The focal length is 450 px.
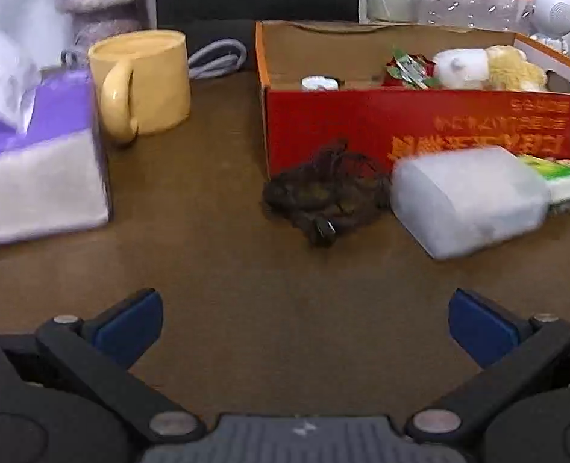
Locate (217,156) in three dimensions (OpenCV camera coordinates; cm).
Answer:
(-5.4, -5.9, 35.2)

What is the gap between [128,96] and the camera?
332mm

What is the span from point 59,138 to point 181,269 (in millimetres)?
105

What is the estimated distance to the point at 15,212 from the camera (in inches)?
9.77

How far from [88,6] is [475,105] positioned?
0.462m

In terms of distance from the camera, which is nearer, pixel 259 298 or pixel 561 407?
pixel 561 407

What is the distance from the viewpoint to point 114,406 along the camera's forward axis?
6.6cm

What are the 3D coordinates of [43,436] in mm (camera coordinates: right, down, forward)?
(-35, 31, 54)

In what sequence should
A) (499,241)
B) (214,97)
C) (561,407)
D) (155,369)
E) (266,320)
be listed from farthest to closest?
(214,97) > (499,241) > (266,320) > (155,369) > (561,407)

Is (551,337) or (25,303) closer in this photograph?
(551,337)

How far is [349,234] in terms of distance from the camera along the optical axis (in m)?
0.273

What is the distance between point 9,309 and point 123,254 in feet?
0.256

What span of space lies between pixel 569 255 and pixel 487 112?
120mm

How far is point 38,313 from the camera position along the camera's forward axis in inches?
8.58

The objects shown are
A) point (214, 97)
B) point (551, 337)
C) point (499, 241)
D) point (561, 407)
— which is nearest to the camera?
point (561, 407)

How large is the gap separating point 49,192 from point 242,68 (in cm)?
34.2

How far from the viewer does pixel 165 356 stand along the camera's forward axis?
0.202 m

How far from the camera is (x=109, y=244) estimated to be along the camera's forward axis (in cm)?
26.6

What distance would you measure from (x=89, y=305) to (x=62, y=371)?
159 millimetres

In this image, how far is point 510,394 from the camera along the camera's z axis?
0.217 ft

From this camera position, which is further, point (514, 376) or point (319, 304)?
point (319, 304)

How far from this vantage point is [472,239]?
23.9 cm

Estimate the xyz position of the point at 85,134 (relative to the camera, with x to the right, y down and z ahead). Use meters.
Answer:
(-0.118, -0.054, 0.242)
